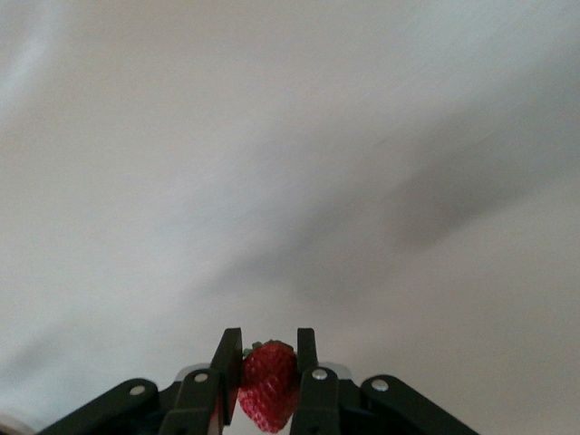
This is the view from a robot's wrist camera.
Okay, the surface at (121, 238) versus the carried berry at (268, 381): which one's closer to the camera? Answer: carried berry at (268, 381)
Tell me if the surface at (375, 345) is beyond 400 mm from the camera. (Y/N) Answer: N
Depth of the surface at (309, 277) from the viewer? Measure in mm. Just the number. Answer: 279
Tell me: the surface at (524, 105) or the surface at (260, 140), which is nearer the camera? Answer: surface at (524, 105)
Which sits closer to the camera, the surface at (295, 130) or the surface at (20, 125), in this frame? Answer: surface at (295, 130)
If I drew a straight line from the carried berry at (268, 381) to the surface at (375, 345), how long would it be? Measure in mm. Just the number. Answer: 164
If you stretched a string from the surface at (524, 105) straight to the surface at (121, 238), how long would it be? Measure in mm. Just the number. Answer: 330
